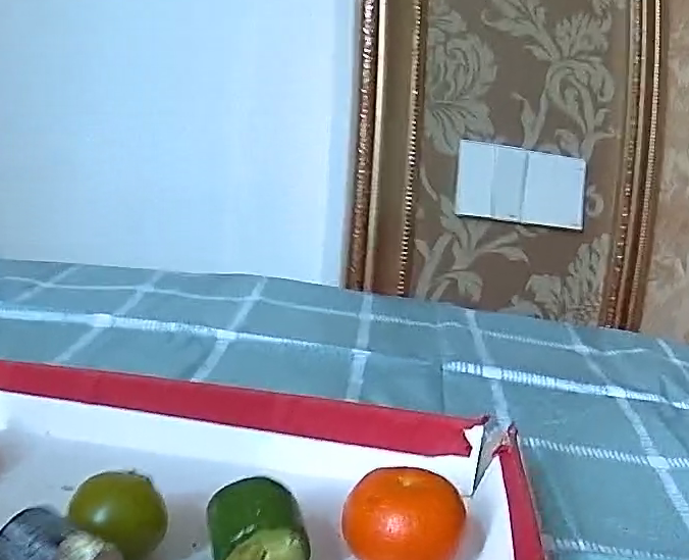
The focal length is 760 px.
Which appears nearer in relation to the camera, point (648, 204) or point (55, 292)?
point (55, 292)

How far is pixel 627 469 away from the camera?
0.383 metres

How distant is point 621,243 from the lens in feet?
3.177

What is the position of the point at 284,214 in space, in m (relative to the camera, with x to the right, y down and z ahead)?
(-0.073, -0.082, 0.956)

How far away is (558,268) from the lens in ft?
3.126

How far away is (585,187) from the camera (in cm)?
94.0

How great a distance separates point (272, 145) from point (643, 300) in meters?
0.556

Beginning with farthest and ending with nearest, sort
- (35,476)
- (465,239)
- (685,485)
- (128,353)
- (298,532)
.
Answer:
(465,239)
(128,353)
(685,485)
(35,476)
(298,532)

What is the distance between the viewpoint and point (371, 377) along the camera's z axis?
0.469m

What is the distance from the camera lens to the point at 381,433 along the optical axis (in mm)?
326

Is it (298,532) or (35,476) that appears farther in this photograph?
(35,476)

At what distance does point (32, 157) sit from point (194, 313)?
0.450m

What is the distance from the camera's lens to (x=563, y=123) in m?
0.918

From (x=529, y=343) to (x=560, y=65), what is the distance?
0.463m

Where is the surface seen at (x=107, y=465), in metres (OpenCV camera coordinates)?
(-0.101, 0.079, 0.307)

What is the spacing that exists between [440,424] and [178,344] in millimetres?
227

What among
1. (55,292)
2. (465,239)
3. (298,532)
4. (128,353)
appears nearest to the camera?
(298,532)

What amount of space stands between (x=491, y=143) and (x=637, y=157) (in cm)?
21.6

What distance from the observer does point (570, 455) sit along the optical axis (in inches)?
15.47

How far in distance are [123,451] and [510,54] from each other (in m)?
0.729

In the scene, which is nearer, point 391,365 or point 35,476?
point 35,476

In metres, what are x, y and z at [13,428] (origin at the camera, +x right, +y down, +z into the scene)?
(-0.154, 0.067, 0.327)

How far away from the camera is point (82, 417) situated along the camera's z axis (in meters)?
0.327
